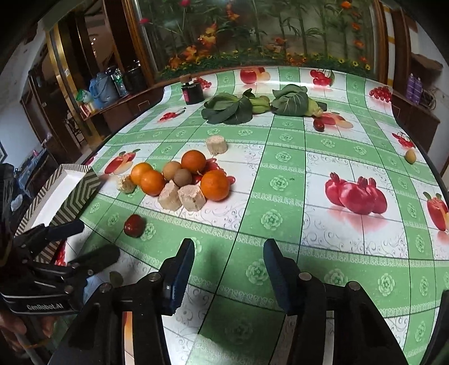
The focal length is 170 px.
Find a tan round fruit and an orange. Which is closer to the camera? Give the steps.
Tan round fruit: at (170, 168), depth ≈ 20.8 cm
Orange: at (215, 184), depth ≈ 17.4 cm
Comparison: 17.4 < 20.8
Closer: orange
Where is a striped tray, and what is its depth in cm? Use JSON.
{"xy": [87, 188], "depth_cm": 22.6}
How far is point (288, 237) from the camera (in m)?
0.15
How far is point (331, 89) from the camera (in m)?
0.34
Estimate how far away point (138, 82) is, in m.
1.06
